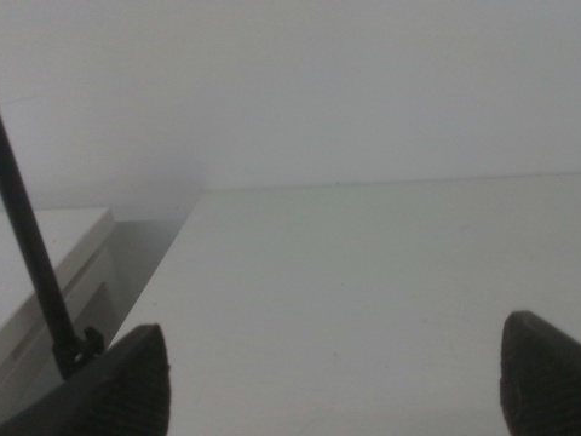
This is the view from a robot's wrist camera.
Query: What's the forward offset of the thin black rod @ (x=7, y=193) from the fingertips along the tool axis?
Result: 28.5 cm
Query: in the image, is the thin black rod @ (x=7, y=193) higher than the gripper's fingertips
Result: yes
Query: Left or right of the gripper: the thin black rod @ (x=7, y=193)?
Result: left
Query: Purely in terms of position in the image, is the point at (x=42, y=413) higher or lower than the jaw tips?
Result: lower
